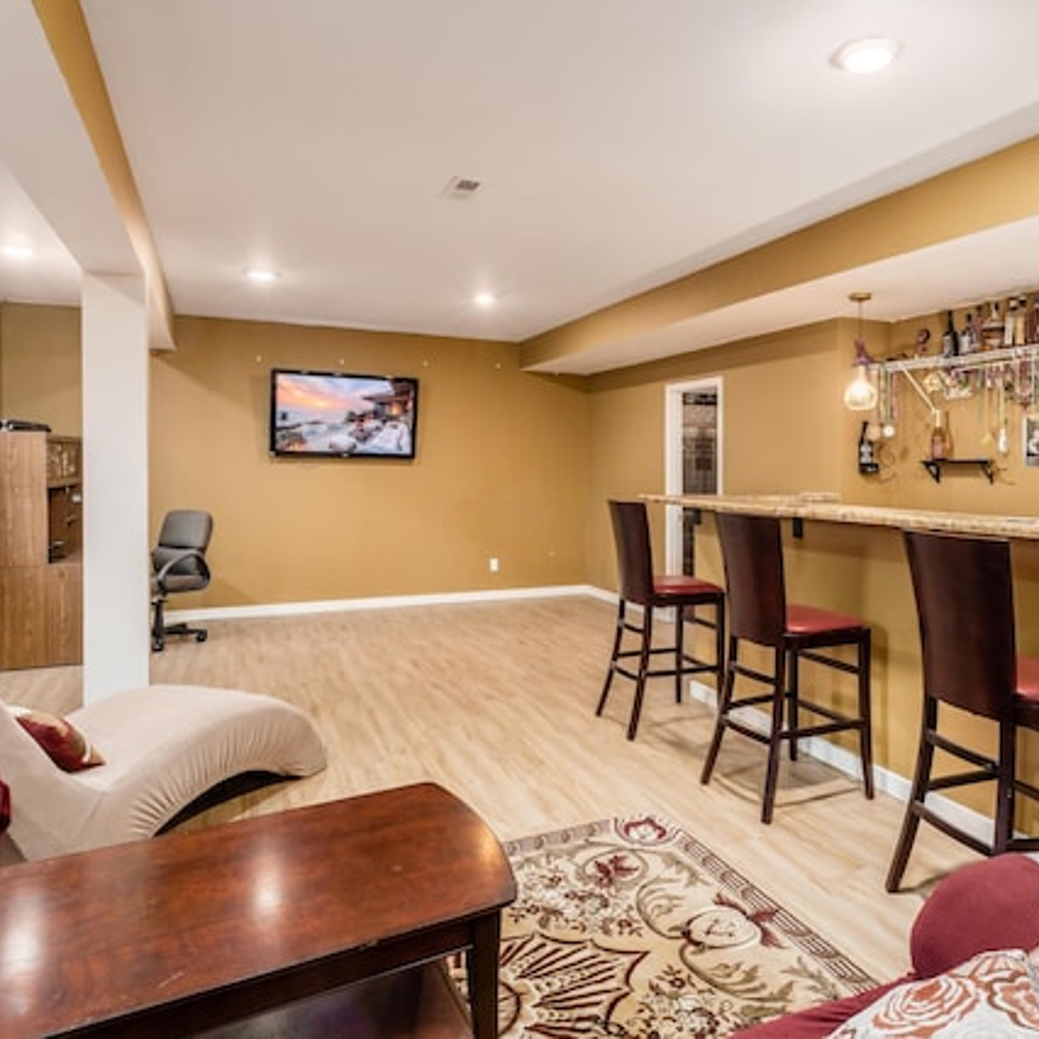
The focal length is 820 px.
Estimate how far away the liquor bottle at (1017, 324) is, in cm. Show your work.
Edge pixels: (1016, 297), (1015, 346)
Actual span ≈ 25.3 cm
Apparent span = sqrt((1016 - 1015)^2 + (346 - 297)^2) = 49 px
Distance from the camera = focal length * actual span / apparent span = 820 * 25.3 / 49 = 423.4 cm
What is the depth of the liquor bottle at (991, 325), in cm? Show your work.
Edge pixels: (993, 300), (992, 349)
Actual span ≈ 26.1 cm
Apparent span = sqrt((993 - 992)^2 + (349 - 300)^2) = 49 px
Distance from the camera = focal length * actual span / apparent span = 820 * 26.1 / 49 = 436.8 cm
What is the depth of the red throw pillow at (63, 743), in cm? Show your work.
Edge pixels: (12, 708), (103, 764)
Actual span ≈ 31.5 cm
Apparent span = sqrt((103 - 12)^2 + (764 - 708)^2) = 107 px
Distance from the camera = focal length * actual span / apparent span = 820 * 31.5 / 107 = 241.4 cm
